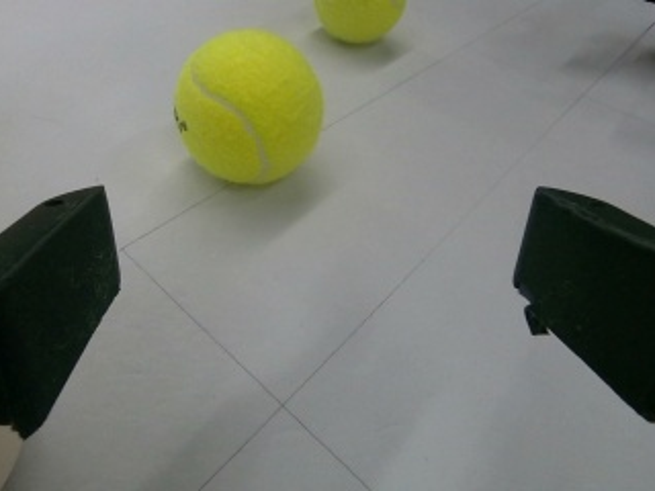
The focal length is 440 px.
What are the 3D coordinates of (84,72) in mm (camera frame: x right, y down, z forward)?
(-144, -103, 250)

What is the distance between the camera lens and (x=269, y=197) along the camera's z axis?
0.661ft

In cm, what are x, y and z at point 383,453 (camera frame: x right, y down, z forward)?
(1.6, 6.2, 13.3)

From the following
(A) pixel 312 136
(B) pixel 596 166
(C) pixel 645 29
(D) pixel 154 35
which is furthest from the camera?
(C) pixel 645 29

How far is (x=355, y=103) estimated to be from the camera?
271 millimetres

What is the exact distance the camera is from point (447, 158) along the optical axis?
246mm

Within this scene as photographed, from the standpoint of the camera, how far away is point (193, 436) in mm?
125

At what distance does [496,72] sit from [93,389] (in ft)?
1.073

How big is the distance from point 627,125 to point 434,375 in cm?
24.8

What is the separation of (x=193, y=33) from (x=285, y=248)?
21.0 centimetres

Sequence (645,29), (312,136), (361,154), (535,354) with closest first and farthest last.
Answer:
(535,354) < (312,136) < (361,154) < (645,29)

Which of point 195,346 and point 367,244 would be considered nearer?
point 195,346

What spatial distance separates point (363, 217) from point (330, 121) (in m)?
0.078

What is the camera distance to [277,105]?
0.170m

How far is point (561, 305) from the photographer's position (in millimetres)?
85

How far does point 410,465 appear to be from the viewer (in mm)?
132

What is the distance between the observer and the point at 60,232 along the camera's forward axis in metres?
0.071

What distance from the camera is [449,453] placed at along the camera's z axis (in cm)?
13.7

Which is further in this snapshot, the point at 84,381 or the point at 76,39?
the point at 76,39

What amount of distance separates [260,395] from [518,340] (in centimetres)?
9.8

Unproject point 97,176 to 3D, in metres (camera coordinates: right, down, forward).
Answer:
(-0.104, -0.031, 0.191)

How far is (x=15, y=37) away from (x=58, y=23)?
0.107 ft

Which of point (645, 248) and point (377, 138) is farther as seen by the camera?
point (377, 138)
